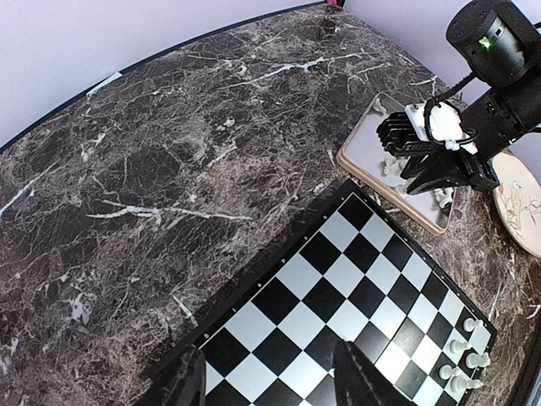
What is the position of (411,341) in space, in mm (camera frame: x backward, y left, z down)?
(-241, -147, 136)

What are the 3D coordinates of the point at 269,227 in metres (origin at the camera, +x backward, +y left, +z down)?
(-0.290, -0.006, 0.023)

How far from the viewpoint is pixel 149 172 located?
294 millimetres

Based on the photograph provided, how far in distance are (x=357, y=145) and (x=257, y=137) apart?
130mm

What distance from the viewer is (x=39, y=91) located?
29.1cm

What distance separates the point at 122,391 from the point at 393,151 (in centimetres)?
31.3

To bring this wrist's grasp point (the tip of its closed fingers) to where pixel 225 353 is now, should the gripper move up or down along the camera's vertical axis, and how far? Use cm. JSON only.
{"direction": "down", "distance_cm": 6.9}

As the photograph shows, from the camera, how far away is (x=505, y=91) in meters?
0.18

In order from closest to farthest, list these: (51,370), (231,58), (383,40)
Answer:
(51,370) → (231,58) → (383,40)

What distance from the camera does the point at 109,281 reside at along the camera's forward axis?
0.24 metres

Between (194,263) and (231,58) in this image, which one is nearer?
(194,263)

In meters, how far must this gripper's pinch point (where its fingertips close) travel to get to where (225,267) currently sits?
0.18

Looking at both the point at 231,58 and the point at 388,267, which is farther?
the point at 231,58

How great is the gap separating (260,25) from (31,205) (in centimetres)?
45.3

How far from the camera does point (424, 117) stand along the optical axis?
203mm

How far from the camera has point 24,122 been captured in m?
0.30

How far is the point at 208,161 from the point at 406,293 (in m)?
0.25

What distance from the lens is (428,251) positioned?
1.010ft

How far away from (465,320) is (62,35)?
1.952ft

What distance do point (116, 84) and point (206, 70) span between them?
129 mm

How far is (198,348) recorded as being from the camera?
21.5 cm

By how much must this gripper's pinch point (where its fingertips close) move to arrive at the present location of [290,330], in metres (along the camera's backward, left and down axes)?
(-0.140, -0.021, 0.054)

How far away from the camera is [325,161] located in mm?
337

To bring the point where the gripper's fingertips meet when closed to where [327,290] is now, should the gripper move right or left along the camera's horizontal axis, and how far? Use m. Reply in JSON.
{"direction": "right", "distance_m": 0.056}

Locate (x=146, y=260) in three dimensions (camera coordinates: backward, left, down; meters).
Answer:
(-0.255, 0.109, 0.052)

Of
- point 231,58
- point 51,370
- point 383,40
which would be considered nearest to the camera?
point 51,370

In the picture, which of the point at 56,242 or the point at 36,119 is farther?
the point at 36,119
